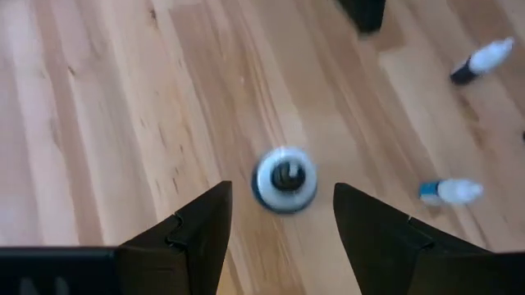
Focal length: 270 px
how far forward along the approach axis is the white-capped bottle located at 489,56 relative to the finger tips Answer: 11.1 centimetres.
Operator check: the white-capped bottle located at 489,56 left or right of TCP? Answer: Right.
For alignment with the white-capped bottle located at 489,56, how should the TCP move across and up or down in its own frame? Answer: Right by 15.6 centimetres; up by 5.4 centimetres.
